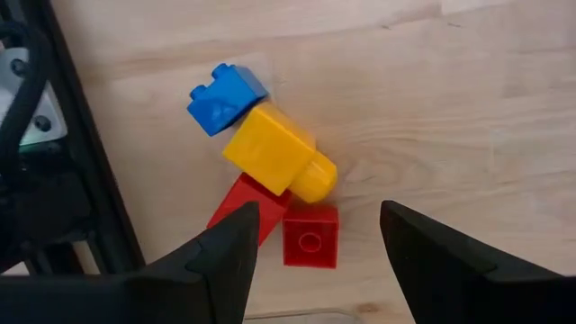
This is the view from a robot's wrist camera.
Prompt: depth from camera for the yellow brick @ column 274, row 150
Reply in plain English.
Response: It's roughly 148 millimetres from the lens.

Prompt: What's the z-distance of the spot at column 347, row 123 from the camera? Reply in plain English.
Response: It's 170 millimetres away.

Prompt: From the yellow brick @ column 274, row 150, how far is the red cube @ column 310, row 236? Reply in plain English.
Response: It's about 58 millimetres.

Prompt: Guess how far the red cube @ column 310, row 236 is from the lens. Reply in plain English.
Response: Around 172 millimetres.

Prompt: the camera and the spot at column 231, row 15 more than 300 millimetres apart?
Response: Nope.

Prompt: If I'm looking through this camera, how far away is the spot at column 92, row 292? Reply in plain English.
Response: Looks like 35 millimetres.

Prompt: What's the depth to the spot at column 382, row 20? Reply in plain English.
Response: The camera is 151 millimetres from the spot at column 382, row 20.

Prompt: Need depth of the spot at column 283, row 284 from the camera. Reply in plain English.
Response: That's 211 millimetres.

